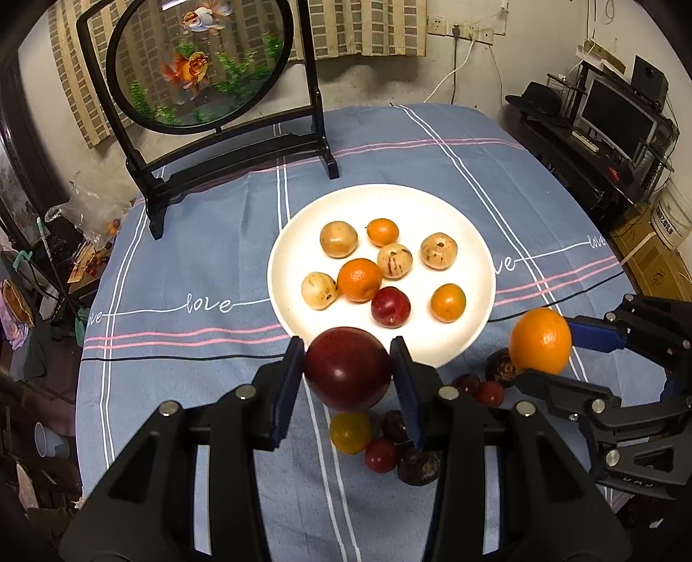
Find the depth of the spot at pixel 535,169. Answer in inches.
roughly 16.0 in
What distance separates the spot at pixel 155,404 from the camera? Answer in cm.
roughly 22.6 cm
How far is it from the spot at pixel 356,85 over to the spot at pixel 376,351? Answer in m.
roughly 1.116 m
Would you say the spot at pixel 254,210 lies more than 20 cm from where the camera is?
yes
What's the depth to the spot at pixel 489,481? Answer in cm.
roughly 16.9 cm
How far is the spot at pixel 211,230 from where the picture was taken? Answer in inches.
roughly 14.6 in
